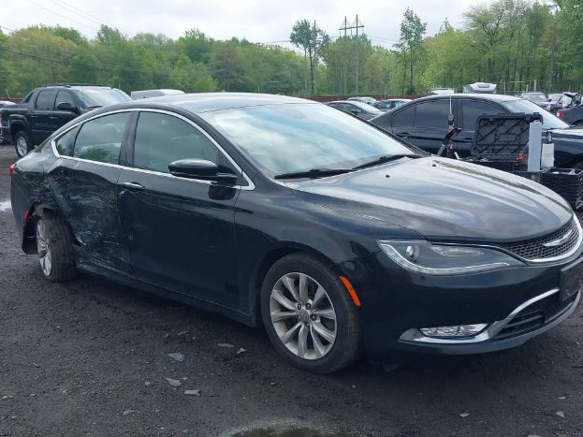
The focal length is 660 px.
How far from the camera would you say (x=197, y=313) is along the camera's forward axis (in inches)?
206

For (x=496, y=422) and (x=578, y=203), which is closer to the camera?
(x=496, y=422)

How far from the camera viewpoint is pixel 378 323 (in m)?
3.61

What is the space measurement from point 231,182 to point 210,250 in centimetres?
49

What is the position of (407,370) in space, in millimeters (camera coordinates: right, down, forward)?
(730, 954, 4102)

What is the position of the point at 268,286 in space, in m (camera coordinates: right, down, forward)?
(-0.15, 0.43, 4.10)

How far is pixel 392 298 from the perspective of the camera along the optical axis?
3.54 m

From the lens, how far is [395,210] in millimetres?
3772

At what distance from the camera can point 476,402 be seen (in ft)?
12.0

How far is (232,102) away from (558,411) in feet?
10.4

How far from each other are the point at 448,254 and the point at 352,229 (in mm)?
547

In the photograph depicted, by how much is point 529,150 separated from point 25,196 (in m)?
5.84

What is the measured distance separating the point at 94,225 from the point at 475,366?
3.15 m

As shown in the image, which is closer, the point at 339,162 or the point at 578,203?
the point at 339,162

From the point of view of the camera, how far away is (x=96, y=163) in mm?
5352

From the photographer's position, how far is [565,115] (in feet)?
66.9

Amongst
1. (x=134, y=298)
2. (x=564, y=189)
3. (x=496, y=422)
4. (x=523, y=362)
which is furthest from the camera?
(x=564, y=189)

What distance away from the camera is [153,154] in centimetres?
497

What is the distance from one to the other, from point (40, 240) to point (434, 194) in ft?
12.7

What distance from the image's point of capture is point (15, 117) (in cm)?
1712

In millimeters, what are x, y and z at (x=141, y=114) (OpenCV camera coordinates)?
(-1169, -809, 5159)

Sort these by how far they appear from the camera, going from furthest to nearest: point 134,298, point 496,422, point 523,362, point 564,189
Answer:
point 564,189 → point 134,298 → point 523,362 → point 496,422
